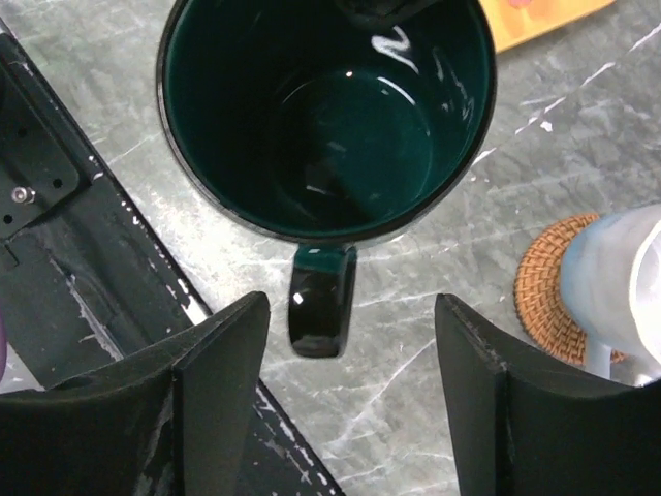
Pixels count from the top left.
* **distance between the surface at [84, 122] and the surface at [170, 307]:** 0.139 metres
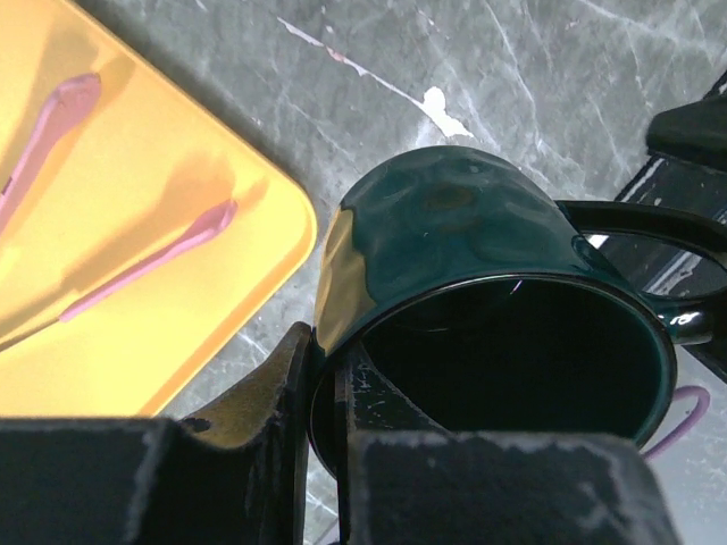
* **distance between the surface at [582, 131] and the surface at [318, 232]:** 0.159 metres
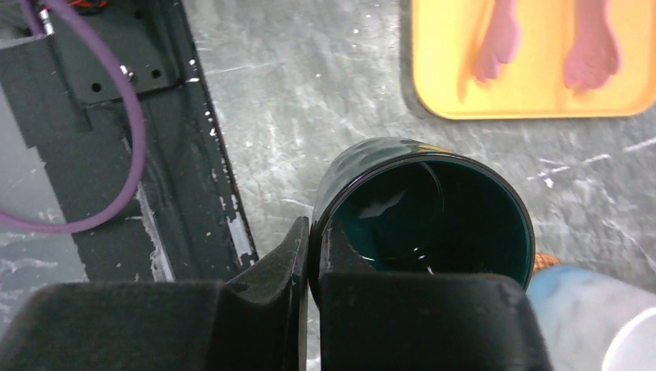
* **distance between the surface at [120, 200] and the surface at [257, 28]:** 0.158 metres
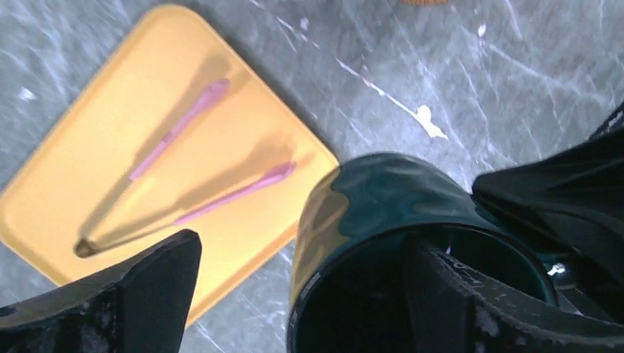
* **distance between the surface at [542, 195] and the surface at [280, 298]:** 0.325 metres
